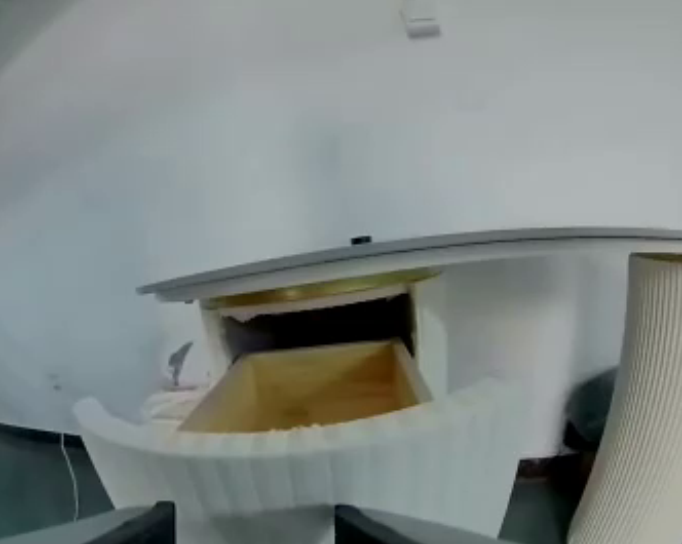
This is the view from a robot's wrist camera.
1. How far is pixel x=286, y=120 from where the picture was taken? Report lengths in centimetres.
84.2 cm
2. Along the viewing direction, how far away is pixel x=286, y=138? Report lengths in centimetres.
84.5 cm
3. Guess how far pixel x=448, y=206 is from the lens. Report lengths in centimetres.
82.3 cm
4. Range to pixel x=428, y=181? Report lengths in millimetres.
824 mm
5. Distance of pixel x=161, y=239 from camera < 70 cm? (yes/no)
no
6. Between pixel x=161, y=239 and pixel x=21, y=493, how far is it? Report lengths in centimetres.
141.4 cm
